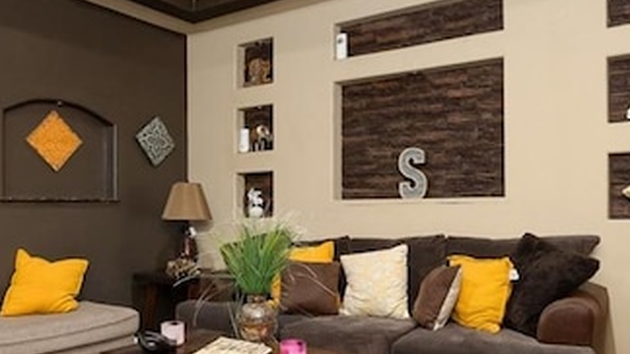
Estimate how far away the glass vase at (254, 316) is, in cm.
264.6
